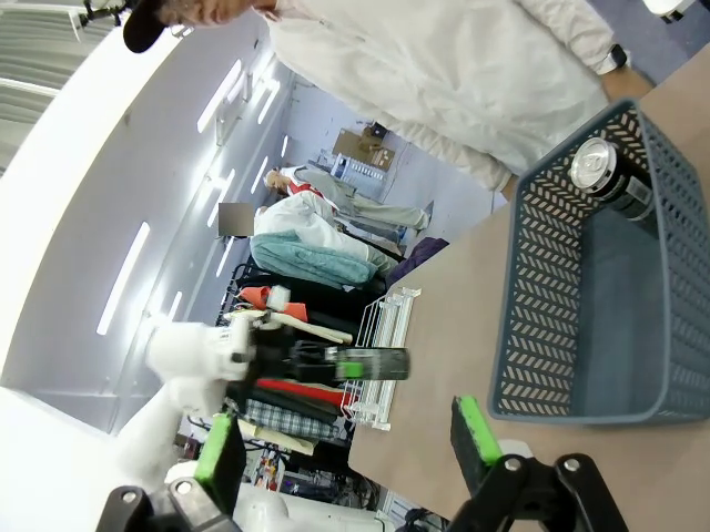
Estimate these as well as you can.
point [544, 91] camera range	54 cm
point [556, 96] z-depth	54 cm
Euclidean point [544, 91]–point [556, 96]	2 cm
